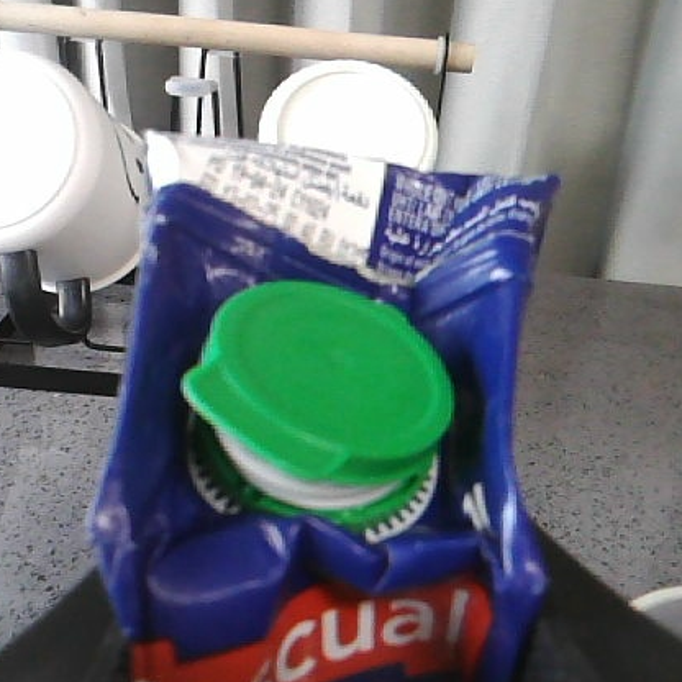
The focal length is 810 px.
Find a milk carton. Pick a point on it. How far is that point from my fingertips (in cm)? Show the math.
Where the fingertips would meet: at (341, 570), depth ~ 11.6 cm
Milk carton: at (330, 523), depth ~ 8.9 cm
Forward = object depth - fingertip depth = 8.9 - 11.6 = -2.7 cm
Right of the fingertips ~ -0.1 cm
Down from the fingertips ~ -1.3 cm
Total distance = sqrt(forward**2 + right**2 + down**2) = sqrt((-2.7)**2 + (-0.1)**2 + (-1.3)**2) = 3.0 cm
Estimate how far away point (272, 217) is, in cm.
11.7
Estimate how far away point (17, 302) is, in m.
0.332
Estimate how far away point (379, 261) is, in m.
0.120
